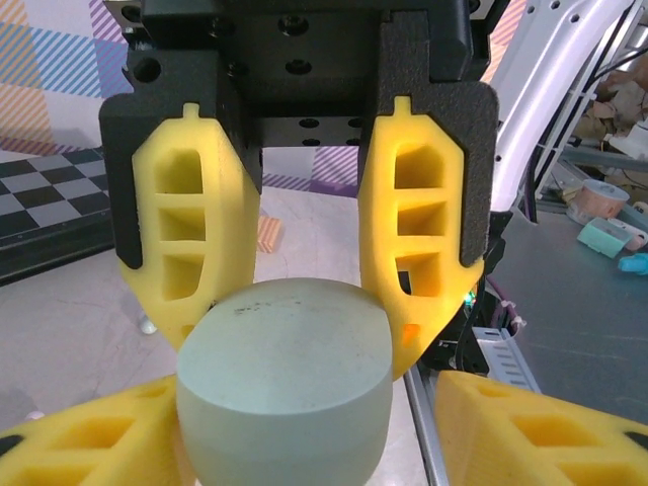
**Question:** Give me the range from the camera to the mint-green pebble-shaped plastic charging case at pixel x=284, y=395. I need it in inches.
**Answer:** It's 2.4 inches away.

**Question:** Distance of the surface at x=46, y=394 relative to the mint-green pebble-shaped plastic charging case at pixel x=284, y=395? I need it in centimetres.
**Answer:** 32.7 centimetres or so.

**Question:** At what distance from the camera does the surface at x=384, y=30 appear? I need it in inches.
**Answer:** It's about 3.2 inches away.

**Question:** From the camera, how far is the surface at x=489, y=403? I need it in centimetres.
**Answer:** I'd estimate 7.3 centimetres.

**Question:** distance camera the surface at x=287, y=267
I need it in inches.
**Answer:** 18.8 inches, roughly.

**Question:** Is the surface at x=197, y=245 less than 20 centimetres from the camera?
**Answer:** Yes

